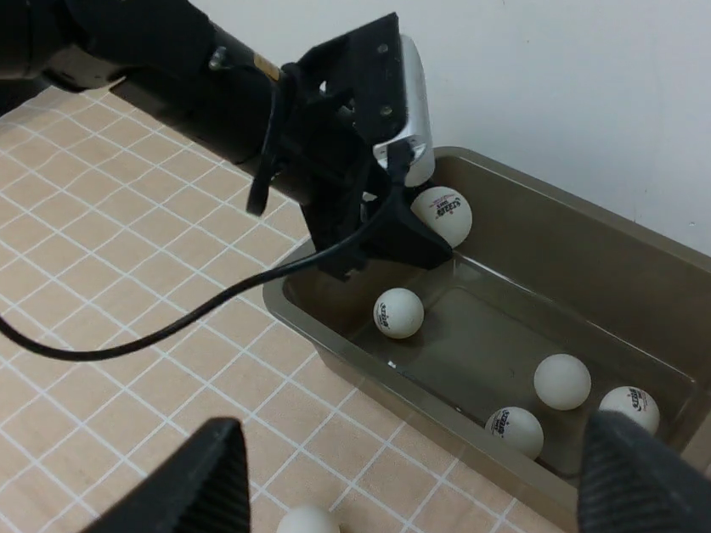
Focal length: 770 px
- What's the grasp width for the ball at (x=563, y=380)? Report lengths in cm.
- roughly 3.9 cm
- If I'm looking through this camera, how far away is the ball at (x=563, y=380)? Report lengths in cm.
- roughly 54.0 cm
